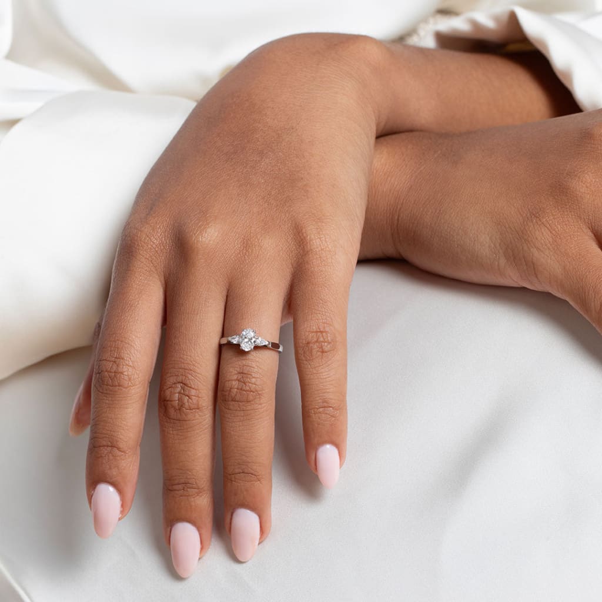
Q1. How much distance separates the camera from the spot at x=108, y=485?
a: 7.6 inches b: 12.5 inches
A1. b

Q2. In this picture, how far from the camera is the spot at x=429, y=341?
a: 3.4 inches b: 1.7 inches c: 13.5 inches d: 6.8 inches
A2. c

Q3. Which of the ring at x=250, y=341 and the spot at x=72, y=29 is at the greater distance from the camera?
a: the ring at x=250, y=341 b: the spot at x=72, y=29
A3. b

